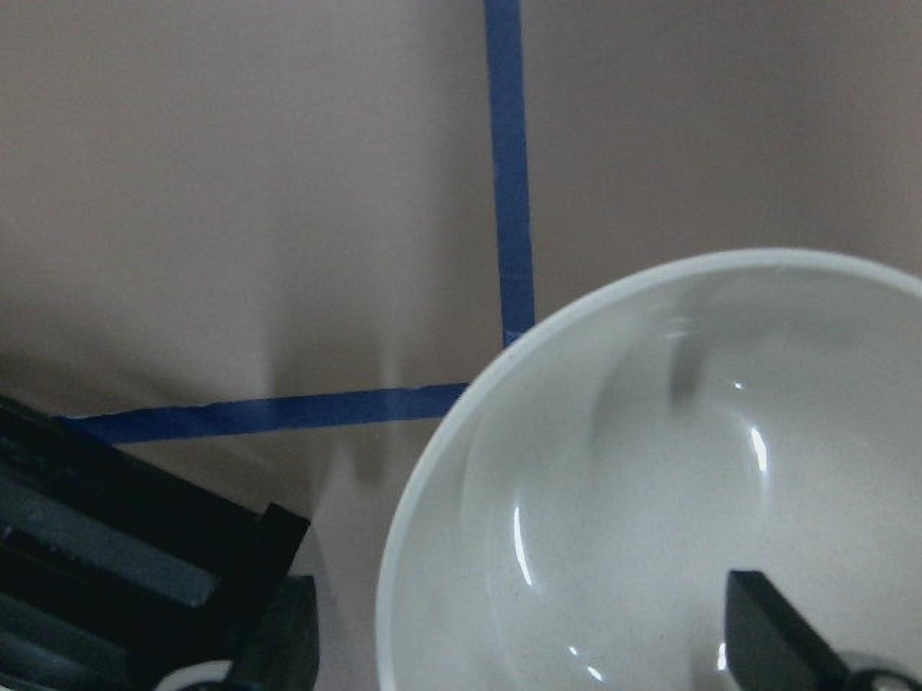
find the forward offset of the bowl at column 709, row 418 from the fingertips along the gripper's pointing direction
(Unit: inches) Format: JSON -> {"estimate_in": 1.5}
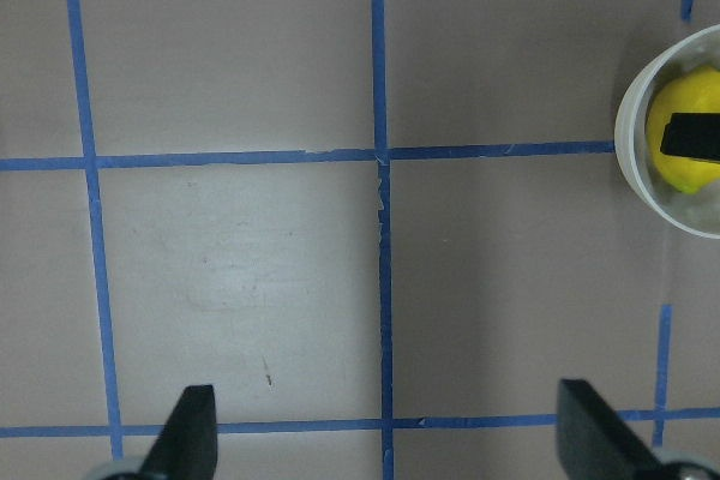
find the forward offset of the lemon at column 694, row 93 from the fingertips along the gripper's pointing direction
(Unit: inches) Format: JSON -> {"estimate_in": 9.9}
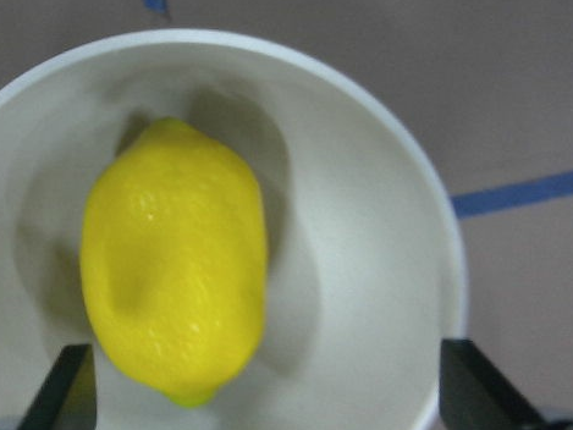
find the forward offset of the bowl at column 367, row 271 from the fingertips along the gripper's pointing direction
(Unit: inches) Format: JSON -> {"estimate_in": 1.4}
